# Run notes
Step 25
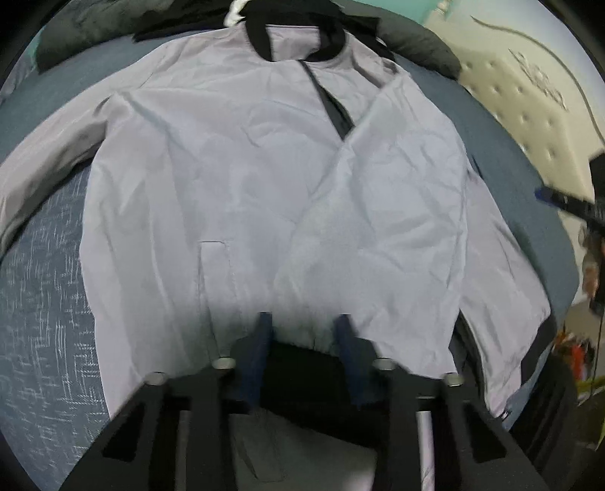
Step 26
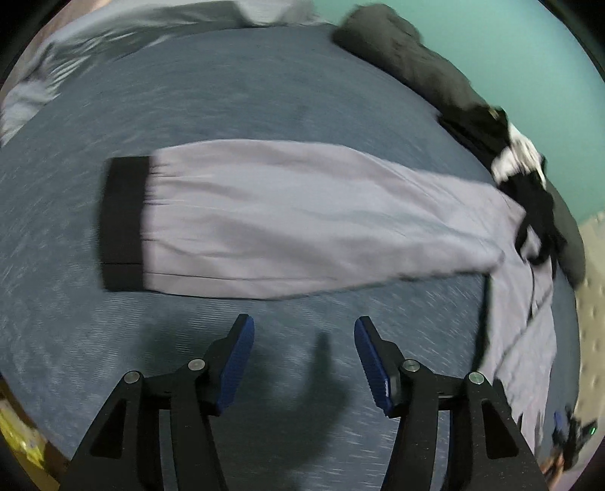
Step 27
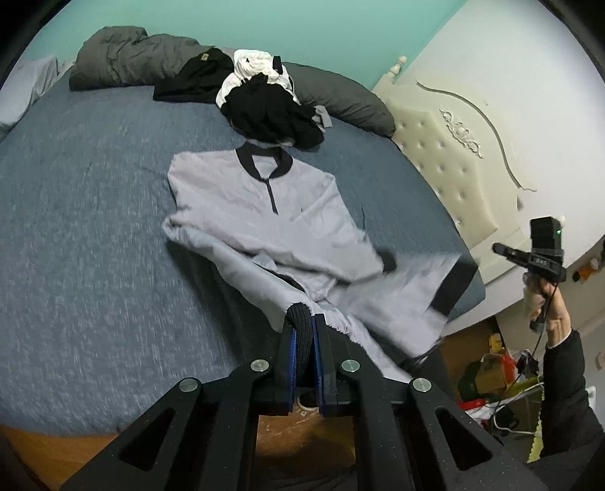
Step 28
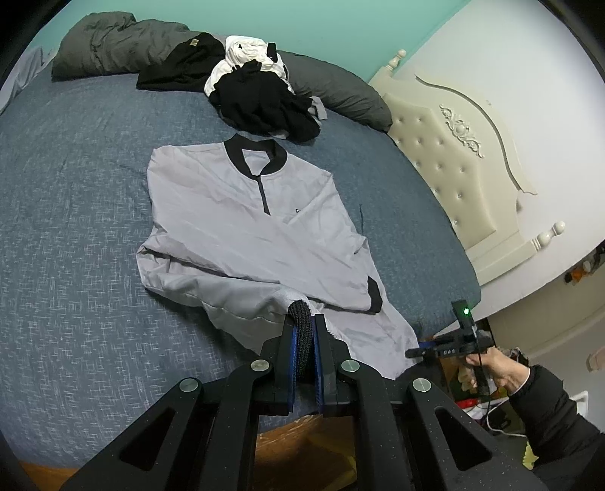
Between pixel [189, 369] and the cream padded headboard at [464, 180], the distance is 1.280 m.
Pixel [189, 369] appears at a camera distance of 0.254 m.
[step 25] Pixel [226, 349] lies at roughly 0.111 m from the camera.
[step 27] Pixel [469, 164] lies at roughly 0.875 m from the camera.
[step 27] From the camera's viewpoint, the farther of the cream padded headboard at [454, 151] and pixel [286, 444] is the cream padded headboard at [454, 151].
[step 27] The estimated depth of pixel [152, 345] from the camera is 0.267 m.
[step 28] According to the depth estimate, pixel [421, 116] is 1.014 m from the camera.
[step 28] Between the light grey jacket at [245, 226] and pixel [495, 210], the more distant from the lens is pixel [495, 210].
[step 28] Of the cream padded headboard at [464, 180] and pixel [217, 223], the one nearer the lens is pixel [217, 223].
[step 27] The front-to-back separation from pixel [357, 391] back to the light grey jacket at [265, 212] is 0.449 m.
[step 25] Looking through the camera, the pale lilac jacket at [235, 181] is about 0.153 m away.
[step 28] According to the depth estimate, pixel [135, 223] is 0.308 m from the camera.
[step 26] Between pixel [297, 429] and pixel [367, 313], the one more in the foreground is pixel [297, 429].
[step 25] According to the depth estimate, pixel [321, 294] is 0.136 m from the camera.
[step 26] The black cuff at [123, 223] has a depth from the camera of 0.112 m.
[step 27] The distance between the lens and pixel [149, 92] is 0.556 m.
